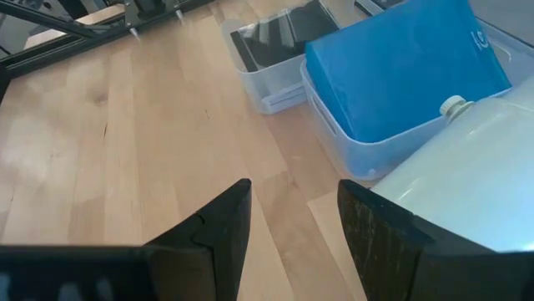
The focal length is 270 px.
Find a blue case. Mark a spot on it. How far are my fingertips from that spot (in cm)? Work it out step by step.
Where the fingertips would meet: pixel (291, 195), depth ≈ 10.9 cm
Blue case: pixel (410, 58), depth ≈ 27.4 cm
Ahead = object depth - fingertip depth = 27.4 - 10.9 = 16.5 cm
Right of the fingertips ≈ 13.9 cm
Down from the fingertips ≈ -11.1 cm
Distance = sqrt(ahead^2 + right^2 + down^2) = sqrt(16.5^2 + 13.9^2 + (-11.1)^2) = 24.3 cm
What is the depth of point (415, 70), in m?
0.274
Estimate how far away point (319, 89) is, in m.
0.285
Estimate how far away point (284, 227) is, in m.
0.284
